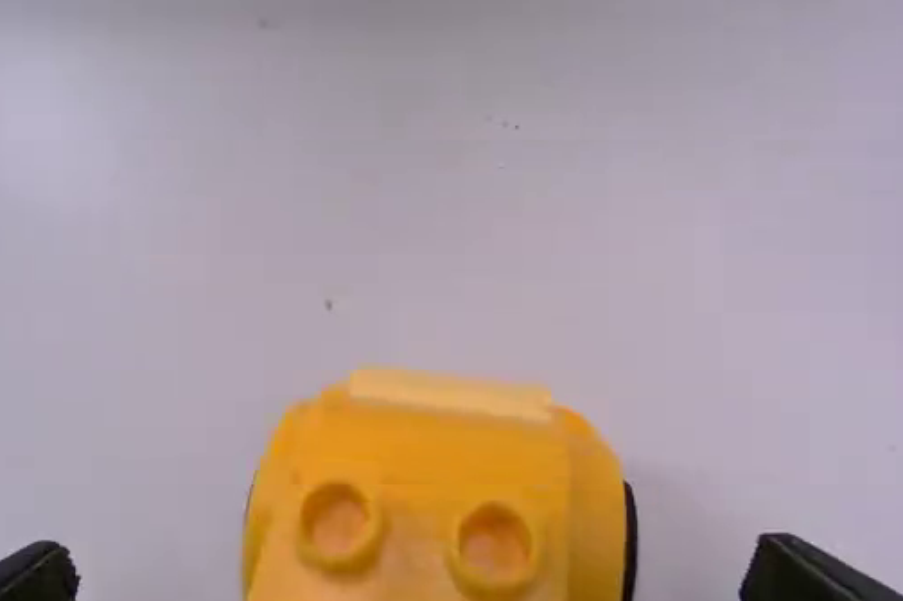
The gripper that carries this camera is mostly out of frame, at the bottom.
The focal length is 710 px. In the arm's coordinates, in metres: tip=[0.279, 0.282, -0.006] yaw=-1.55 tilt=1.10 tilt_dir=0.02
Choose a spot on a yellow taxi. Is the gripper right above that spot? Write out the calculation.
Yellow taxi: pixel (419, 501)
Spot straight below the gripper: (414, 578)
Gap right in the image ≈ 0.000 m
Gap up in the image ≈ 0.004 m
Image right, in the arm's axes = (cos(yaw), sin(yaw)) = (cos(-1.55), sin(-1.55)) = (0.021, -1.000)
Image up, in the arm's axes = (-sin(yaw), cos(yaw)) = (1.000, 0.021)
Move = gap right × image right + gap up × image up = 0.000 × (0.021, -1.000) + 0.004 × (1.000, 0.021) = (0.004, 0.000) m
Target = tip + move = (0.279, 0.282) + (0.004, 0.000) = (0.283, 0.282) m
Distance to move = √(0.004² + 0.000²) = 0.004 m
Lined up (within 0.02 m)? 0.004 < 0.02, so yes
